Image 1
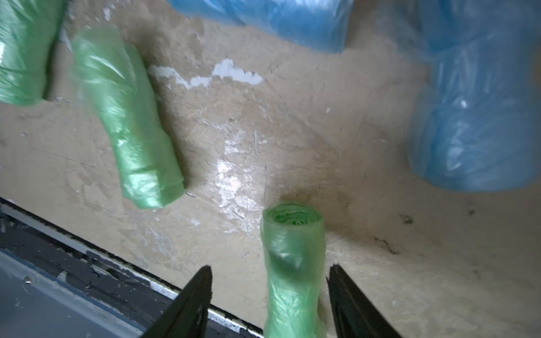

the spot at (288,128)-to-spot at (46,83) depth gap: 4 centimeters
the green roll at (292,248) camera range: 11 centimeters
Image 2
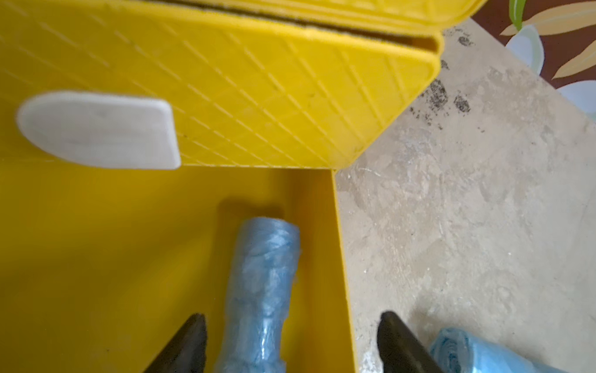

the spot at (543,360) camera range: 22 centimeters
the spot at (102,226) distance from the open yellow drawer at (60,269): 3 centimeters
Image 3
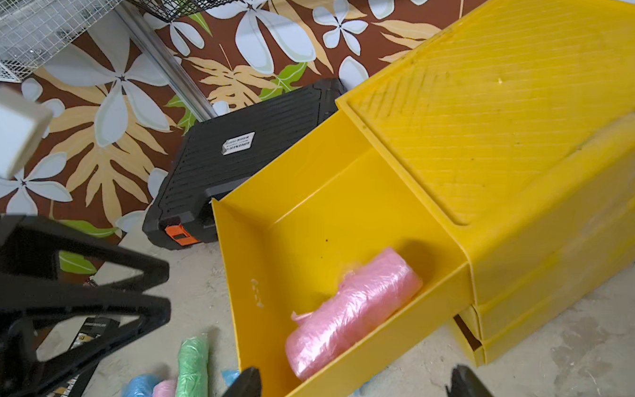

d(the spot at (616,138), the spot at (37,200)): 86 centimeters
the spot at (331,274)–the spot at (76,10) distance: 58 centimeters
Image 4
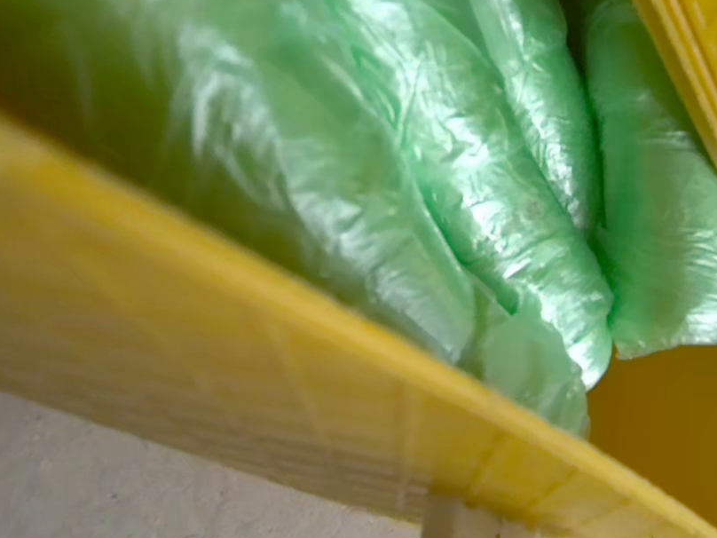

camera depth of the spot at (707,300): 11 centimeters
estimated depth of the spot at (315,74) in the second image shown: 8 centimeters
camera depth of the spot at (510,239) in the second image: 25 centimeters
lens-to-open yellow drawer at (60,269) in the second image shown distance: 16 centimeters
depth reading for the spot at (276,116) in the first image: 13 centimeters
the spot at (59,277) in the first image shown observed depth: 22 centimeters
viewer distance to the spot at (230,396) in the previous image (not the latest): 8 centimeters
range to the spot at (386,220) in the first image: 12 centimeters
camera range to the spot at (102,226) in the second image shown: 17 centimeters
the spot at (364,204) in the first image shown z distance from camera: 12 centimeters
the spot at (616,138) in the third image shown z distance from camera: 15 centimeters
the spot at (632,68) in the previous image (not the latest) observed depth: 17 centimeters
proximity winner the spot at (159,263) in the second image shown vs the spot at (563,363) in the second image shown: the spot at (159,263) in the second image shown
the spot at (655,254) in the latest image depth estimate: 12 centimeters
